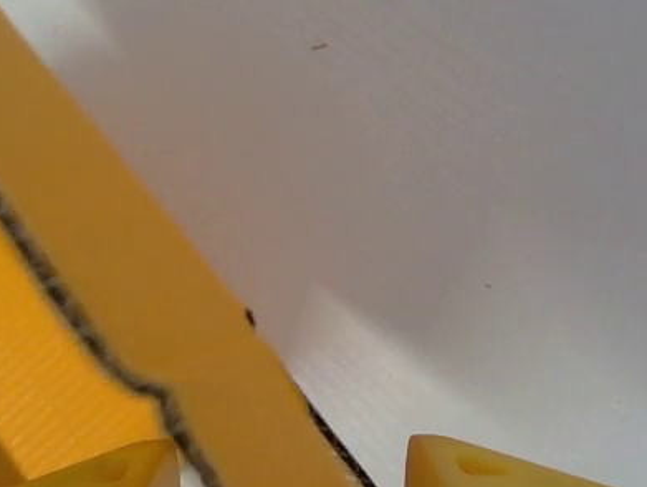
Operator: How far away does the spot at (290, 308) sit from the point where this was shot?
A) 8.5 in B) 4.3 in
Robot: A
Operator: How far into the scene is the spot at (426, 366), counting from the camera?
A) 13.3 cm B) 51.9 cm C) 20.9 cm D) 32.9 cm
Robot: C
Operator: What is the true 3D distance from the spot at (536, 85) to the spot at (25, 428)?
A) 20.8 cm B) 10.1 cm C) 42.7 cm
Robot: A
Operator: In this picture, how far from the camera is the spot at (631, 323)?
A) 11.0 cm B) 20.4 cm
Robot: B
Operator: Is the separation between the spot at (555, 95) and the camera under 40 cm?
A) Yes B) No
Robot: A
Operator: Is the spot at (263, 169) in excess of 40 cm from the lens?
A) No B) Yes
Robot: A
